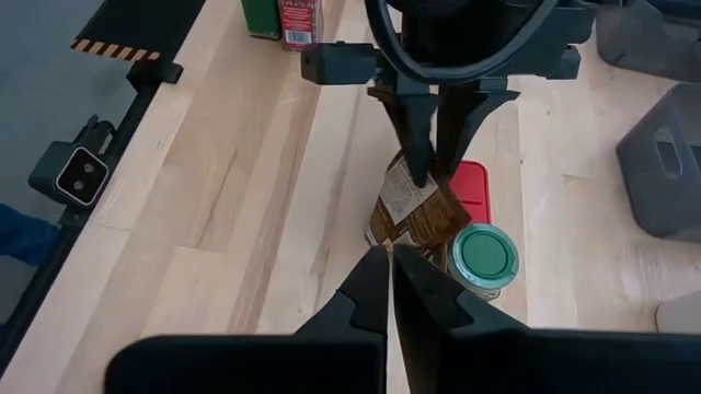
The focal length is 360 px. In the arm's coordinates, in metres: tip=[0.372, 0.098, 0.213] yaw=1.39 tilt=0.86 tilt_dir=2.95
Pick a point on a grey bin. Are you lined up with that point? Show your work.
Grey bin: pixel (658, 149)
Where the gripper would land if lowered vertically: (361, 342)
Error right in the picture ≈ 0.291 m
Error up in the picture ≈ 0.172 m
Picture right, in the arm's axes = (cos(yaw), sin(yaw)) = (cos(1.39), sin(1.39)) = (0.180, 0.984)
Picture up, in the arm's axes = (-sin(yaw), cos(yaw)) = (-0.984, 0.180)
Move = error right × picture right + error up × picture up = 0.291 × (0.180, 0.984) + 0.172 × (-0.984, 0.180) = (-0.117, 0.317) m
Target = tip + move = (0.372, 0.098) + (-0.117, 0.317) = (0.255, 0.415) m
Length of the move = √((-0.117)² + 0.317²) = 0.338 m
Lined up (within 0.02 m)? 0.338 ≥ 0.02, so no
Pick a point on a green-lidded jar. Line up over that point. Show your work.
Green-lidded jar: pixel (483, 255)
Where the gripper would land if lowered vertically: (361, 342)
Error right in the picture ≈ 0.076 m
Error up in the picture ≈ 0.042 m
Picture right, in the arm's axes = (cos(yaw), sin(yaw)) = (cos(1.39), sin(1.39)) = (0.180, 0.984)
Picture up, in the arm's axes = (-sin(yaw), cos(yaw)) = (-0.984, 0.180)
Move = error right × picture right + error up × picture up = 0.076 × (0.180, 0.984) + 0.042 × (-0.984, 0.180) = (-0.028, 0.082) m
Target = tip + move = (0.372, 0.098) + (-0.028, 0.082) = (0.344, 0.180) m
Length of the move = √((-0.028)² + 0.082²) = 0.087 m
Already lined up (within 0.02 m)? 0.087 ≥ 0.02, so no
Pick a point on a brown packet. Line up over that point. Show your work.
Brown packet: pixel (420, 217)
Where the gripper would land if lowered vertically: (361, 342)
Error right in the picture ≈ 0.042 m
Error up in the picture ≈ 0.081 m
Picture right, in the arm's axes = (cos(yaw), sin(yaw)) = (cos(1.39), sin(1.39)) = (0.180, 0.984)
Picture up, in the arm's axes = (-sin(yaw), cos(yaw)) = (-0.984, 0.180)
Move = error right × picture right + error up × picture up = 0.042 × (0.180, 0.984) + 0.081 × (-0.984, 0.180) = (-0.072, 0.056) m
Target = tip + move = (0.372, 0.098) + (-0.072, 0.056) = (0.300, 0.154) m
Length of the move = √((-0.072)² + 0.056²) = 0.091 m
Already lined up (within 0.02 m)? 0.091 ≥ 0.02, so no
